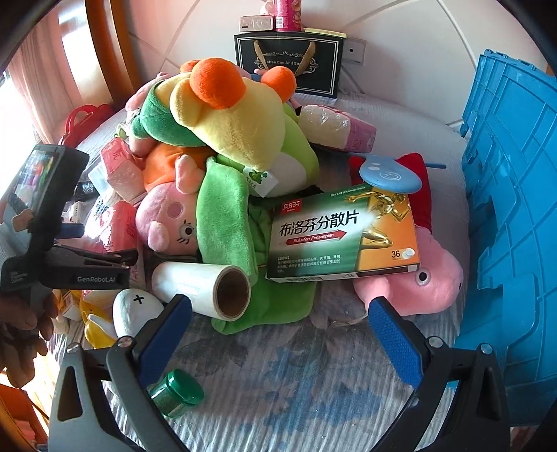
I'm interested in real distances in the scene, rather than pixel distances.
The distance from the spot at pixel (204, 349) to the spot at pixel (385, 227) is 0.212 m.
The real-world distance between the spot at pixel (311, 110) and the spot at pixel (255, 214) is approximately 0.170 m.
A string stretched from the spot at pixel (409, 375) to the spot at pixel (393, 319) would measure 0.030 m.
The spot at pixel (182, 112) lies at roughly 0.135 m from the camera.
